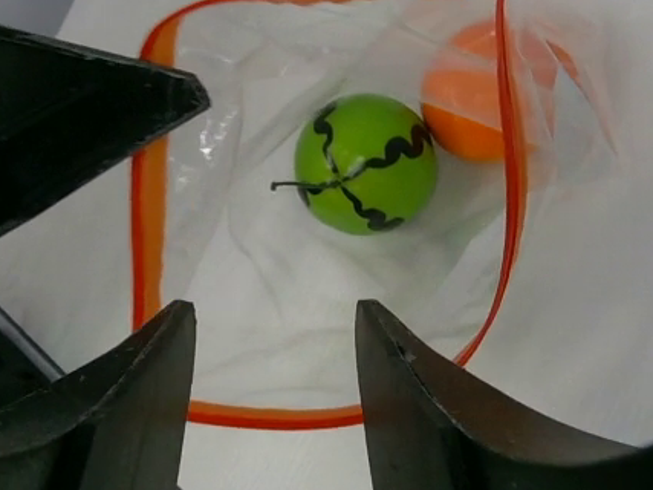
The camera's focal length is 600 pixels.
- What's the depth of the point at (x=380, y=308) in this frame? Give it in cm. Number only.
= 13.7
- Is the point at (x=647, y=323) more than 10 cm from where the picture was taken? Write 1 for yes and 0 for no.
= 1
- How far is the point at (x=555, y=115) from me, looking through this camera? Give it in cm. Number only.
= 35.4
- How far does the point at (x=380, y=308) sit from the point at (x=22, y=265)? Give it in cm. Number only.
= 52.6
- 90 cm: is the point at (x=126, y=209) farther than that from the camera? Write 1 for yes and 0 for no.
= 0
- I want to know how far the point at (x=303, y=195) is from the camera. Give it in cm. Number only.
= 33.5
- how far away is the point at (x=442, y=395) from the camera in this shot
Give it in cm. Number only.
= 9.0
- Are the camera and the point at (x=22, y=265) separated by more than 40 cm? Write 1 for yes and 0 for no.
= 1
